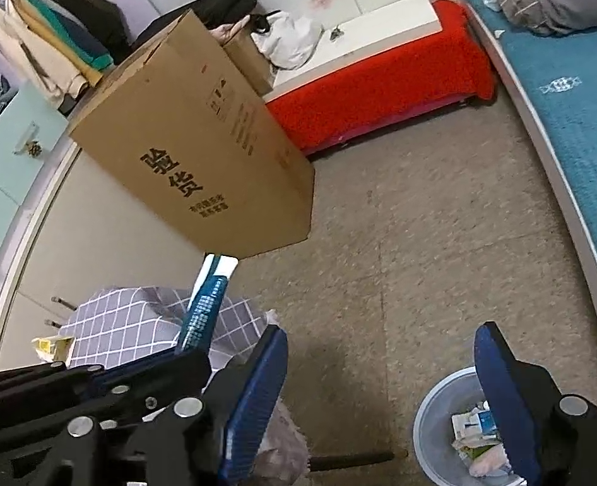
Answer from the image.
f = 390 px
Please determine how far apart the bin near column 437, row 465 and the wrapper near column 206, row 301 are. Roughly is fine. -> 65 cm
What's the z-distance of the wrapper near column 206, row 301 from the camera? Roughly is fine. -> 18 cm
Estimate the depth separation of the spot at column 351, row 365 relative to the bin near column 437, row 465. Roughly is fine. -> 45 cm
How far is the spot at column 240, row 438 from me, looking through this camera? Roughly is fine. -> 8 cm
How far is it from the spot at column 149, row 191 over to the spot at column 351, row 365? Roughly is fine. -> 87 cm
